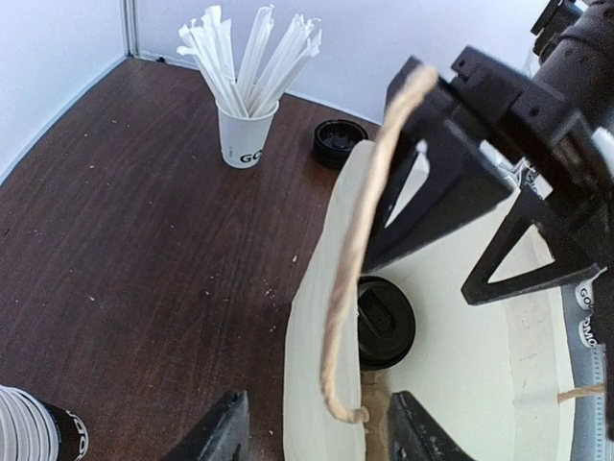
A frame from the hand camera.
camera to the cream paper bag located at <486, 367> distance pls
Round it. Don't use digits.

eight inches

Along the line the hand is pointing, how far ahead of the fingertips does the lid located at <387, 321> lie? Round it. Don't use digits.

seven inches

